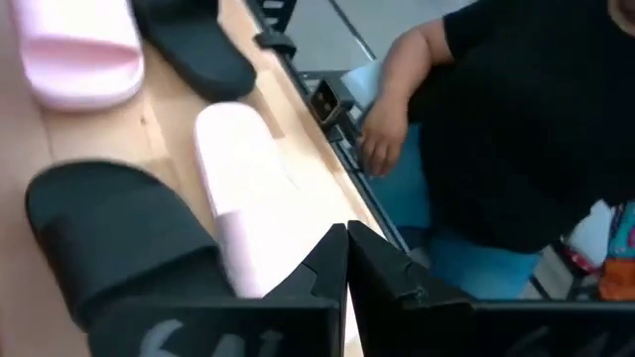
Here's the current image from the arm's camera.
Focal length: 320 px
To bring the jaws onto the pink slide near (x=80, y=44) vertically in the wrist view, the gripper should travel 7 cm up.
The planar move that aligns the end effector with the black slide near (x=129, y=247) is 13 cm to the left and 5 cm down.
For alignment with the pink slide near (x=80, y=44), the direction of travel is left.
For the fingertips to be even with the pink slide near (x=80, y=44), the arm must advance 22 cm.
